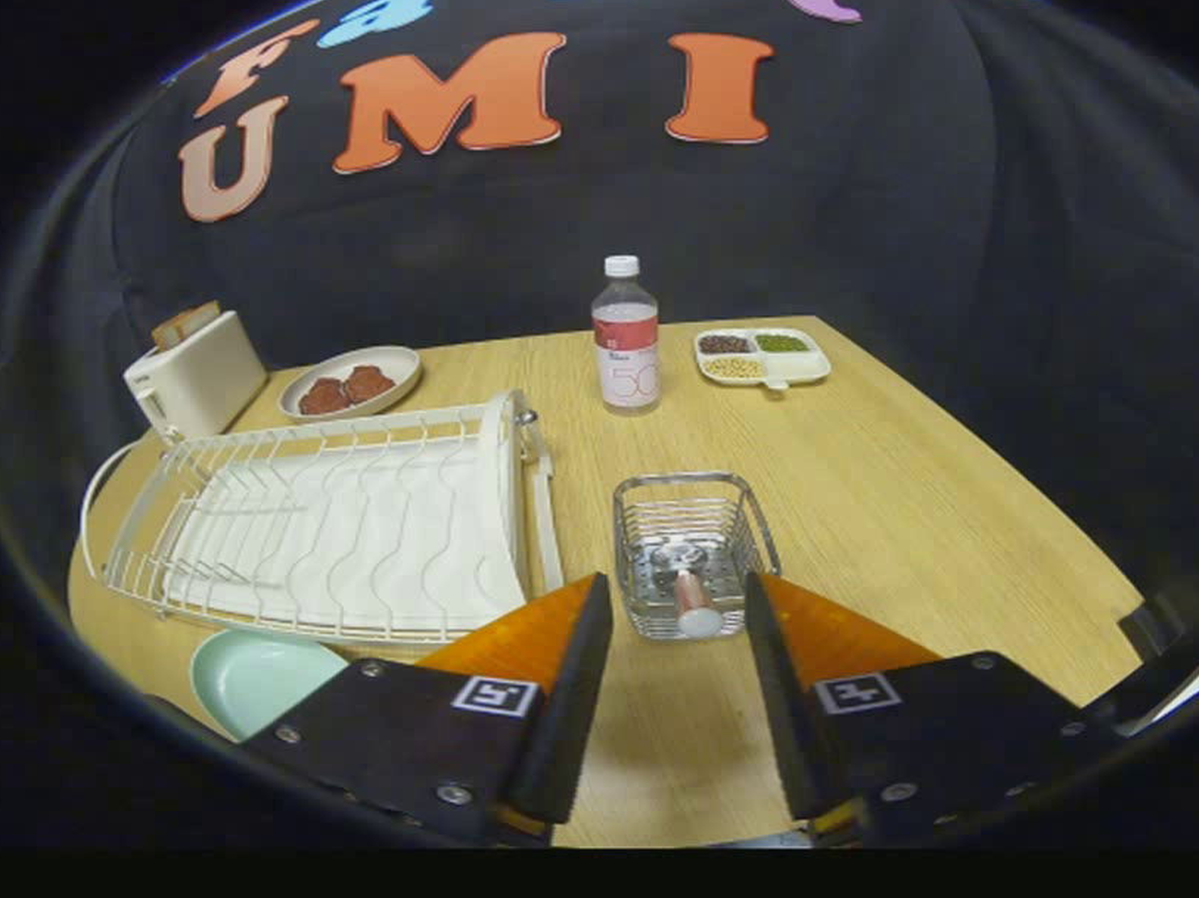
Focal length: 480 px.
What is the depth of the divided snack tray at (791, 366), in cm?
58.3
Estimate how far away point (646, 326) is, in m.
0.426
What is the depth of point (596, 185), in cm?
57.6
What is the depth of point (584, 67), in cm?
45.1
